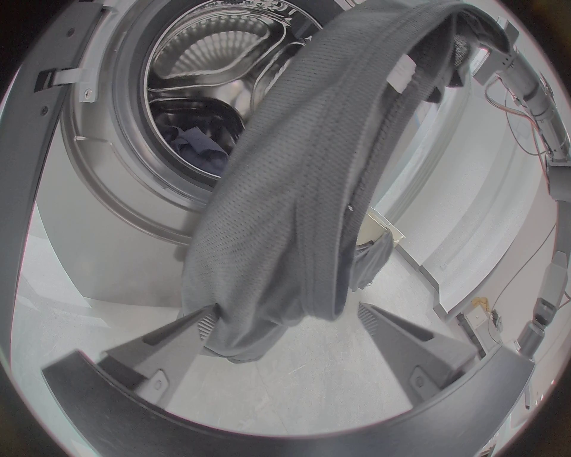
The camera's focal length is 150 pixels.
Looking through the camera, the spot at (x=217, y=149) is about 0.24 m away.
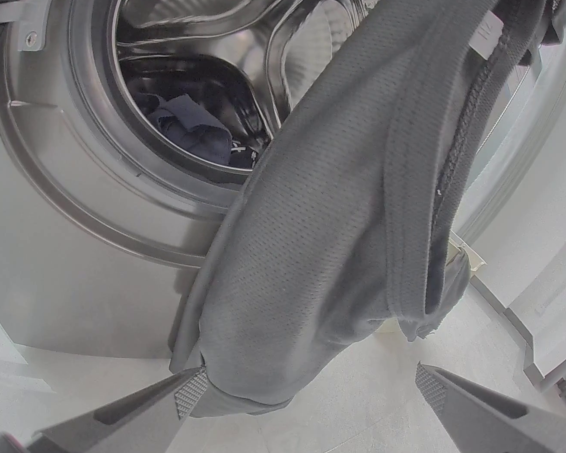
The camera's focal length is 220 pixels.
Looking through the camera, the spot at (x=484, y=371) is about 0.65 m away.
